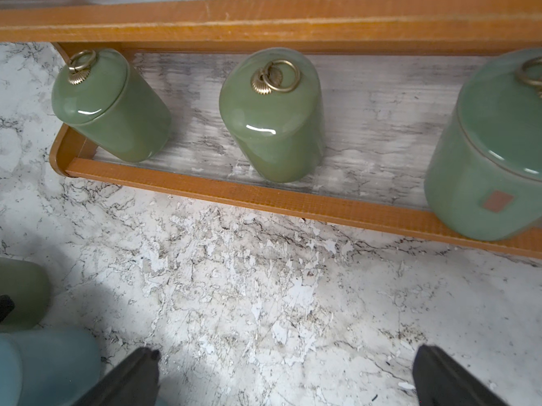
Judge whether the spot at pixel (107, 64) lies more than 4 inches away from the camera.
yes
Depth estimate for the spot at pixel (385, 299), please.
8.6 inches
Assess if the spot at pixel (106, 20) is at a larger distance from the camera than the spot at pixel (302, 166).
no
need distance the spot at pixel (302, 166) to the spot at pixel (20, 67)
19.6 inches
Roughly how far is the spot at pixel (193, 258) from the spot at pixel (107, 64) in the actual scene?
6.8 inches
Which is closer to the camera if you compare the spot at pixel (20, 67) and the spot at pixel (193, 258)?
the spot at pixel (193, 258)
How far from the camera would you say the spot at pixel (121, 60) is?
9.5 inches
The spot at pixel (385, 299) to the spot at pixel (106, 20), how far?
10.0 inches
